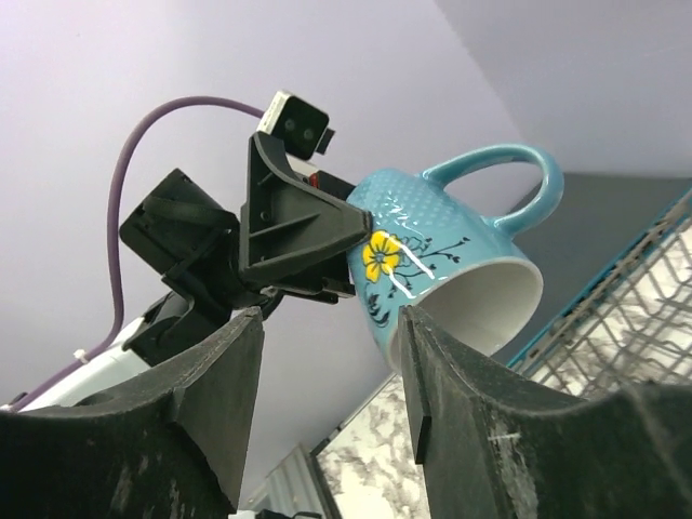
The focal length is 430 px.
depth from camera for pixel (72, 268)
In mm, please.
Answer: 649 mm
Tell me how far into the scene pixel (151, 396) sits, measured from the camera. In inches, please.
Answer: 2.9 in
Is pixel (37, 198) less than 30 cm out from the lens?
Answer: no
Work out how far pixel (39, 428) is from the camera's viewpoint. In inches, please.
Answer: 1.7 in
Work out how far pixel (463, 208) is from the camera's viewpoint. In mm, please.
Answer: 207 mm
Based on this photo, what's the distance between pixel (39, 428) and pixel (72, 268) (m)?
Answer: 0.724 m
